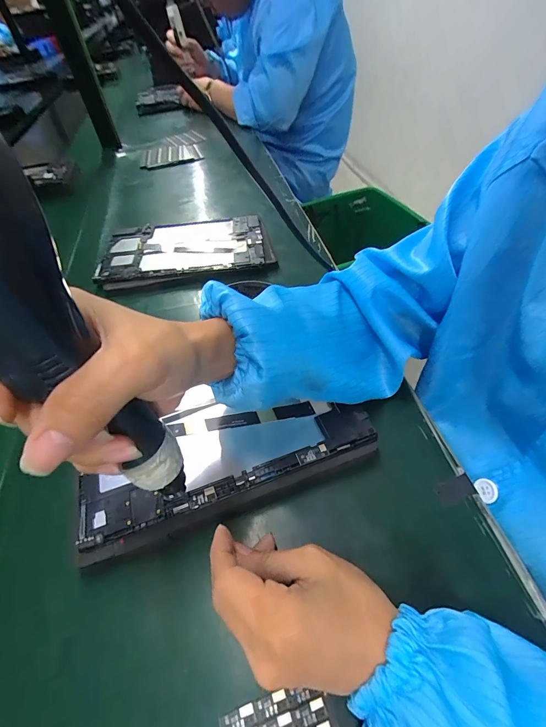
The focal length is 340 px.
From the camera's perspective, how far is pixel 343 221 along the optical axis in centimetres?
92.6

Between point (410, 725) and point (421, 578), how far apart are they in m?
0.088

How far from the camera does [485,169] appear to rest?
26.6 cm

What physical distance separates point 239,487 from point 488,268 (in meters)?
0.255

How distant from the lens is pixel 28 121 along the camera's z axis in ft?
3.134

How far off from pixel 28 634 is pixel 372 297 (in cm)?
35.3

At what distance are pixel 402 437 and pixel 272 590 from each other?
0.609 ft

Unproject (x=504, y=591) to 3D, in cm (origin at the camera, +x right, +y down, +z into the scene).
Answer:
(15.9, 15.7, 23.0)

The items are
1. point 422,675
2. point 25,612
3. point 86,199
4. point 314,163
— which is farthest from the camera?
point 314,163

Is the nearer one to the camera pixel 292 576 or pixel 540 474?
pixel 292 576

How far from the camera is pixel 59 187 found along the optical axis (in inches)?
27.12

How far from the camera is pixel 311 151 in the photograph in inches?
39.43

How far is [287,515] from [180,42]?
1167 millimetres

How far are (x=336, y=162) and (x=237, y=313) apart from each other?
1.109m

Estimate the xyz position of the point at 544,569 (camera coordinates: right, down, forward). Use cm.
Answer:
(18.1, 13.8, 22.4)

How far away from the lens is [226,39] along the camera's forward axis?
1114 millimetres

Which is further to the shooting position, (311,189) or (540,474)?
(311,189)

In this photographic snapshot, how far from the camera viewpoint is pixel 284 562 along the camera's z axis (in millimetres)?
209

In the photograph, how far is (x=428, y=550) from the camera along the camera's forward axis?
9.80 inches

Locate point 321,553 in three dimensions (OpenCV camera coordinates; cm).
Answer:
(3.0, 11.8, 20.8)

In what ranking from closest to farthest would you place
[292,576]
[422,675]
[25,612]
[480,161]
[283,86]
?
[422,675] → [292,576] → [25,612] → [480,161] → [283,86]

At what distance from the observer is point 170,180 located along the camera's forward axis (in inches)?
27.80

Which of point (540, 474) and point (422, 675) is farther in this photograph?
point (540, 474)
